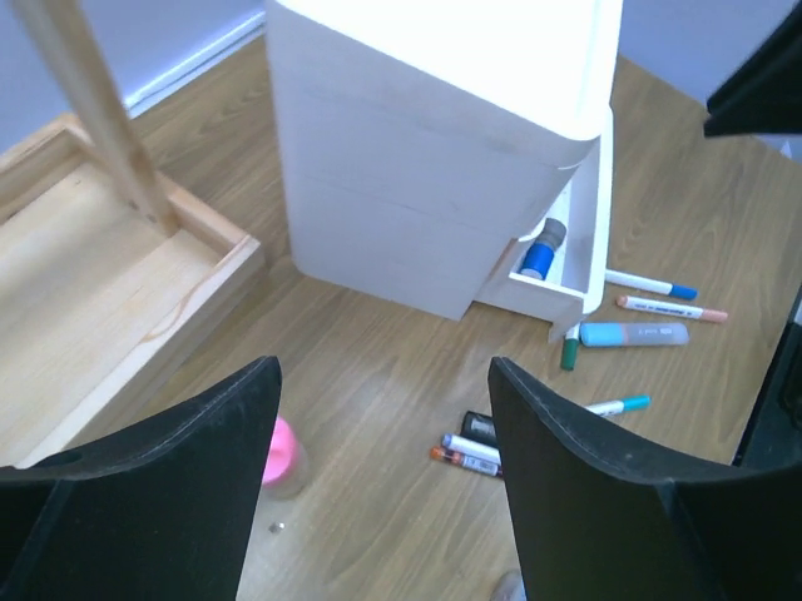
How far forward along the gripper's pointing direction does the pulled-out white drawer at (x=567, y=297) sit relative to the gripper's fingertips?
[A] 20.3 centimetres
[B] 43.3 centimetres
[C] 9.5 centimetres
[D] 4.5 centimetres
[A]
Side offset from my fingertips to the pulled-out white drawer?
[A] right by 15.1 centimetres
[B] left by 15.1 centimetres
[A]
